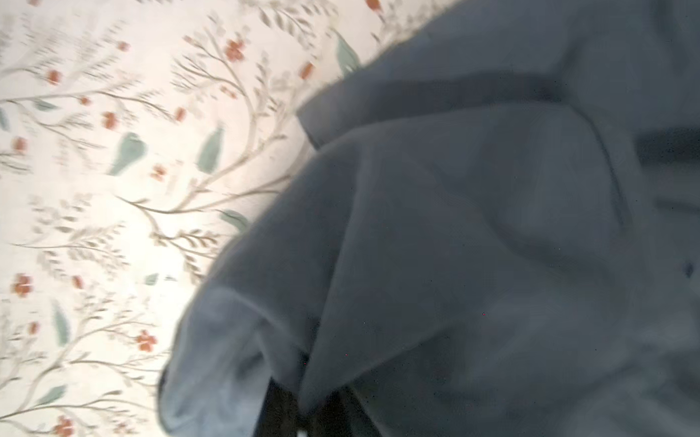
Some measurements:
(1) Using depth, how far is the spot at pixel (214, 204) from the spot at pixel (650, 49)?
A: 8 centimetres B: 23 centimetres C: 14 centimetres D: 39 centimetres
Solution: B: 23 centimetres
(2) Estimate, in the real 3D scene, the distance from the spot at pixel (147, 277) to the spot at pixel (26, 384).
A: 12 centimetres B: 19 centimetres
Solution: A: 12 centimetres
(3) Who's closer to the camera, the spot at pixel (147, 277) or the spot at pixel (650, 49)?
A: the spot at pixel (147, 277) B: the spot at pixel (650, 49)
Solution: B: the spot at pixel (650, 49)
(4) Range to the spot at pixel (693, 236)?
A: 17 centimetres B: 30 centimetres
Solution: A: 17 centimetres
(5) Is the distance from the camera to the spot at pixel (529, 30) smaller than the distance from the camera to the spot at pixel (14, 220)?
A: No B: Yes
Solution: B: Yes
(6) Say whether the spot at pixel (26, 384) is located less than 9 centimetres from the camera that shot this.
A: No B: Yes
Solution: A: No
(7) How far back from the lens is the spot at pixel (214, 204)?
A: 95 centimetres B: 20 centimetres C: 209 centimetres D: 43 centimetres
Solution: B: 20 centimetres
